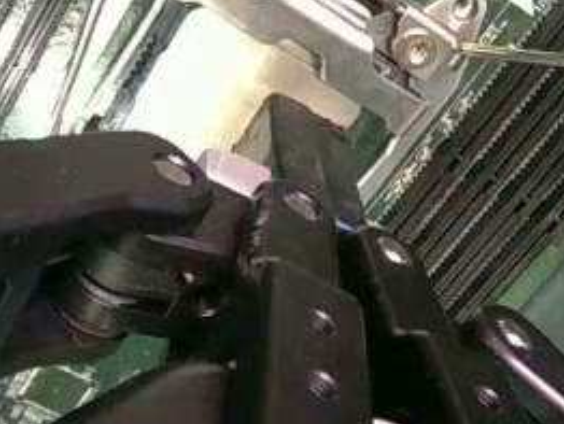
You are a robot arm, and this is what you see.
Q1. Compute the depth of the spot at (149, 171) in camera coordinates.
A1. Somewhere near 110 millimetres.

Q2. which is nearer, the spot at (276, 308) or the spot at (513, 255)
A2. the spot at (276, 308)

Q3. Tell me the distance from the camera to the spot at (41, 351).
A3. Roughly 103 millimetres.

Q4. Work out how far the spot at (472, 20) is from the camera's viewpoint.
A4. Somewhere near 188 millimetres.

Q5. What is the distance between the spot at (470, 87) and the spot at (513, 255), measured point to point?
A5. Around 47 millimetres, point to point.

Q6. Is the spot at (388, 332) out past 60 millimetres from the camera?
A6. yep

Q7. Taking depth into account, what's the distance between the spot at (41, 351) and the spot at (388, 332)?
A7. approx 43 millimetres

Q8. distance from camera to the spot at (470, 87)?
A8. About 197 millimetres.

